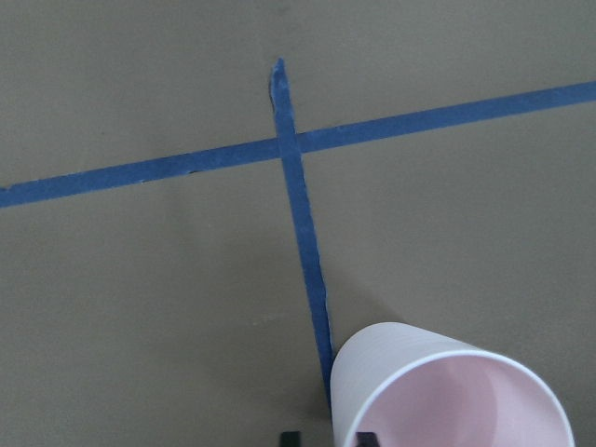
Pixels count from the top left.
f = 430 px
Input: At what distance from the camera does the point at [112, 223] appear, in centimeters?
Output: approx. 20.3 cm
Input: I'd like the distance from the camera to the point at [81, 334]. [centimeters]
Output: approx. 20.2 cm
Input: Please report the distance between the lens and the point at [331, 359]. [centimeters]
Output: approx. 21.3 cm
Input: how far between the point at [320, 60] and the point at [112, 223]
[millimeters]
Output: approx. 127 mm
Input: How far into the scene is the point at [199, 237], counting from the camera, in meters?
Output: approx. 0.206 m
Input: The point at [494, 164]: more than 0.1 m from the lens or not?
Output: yes
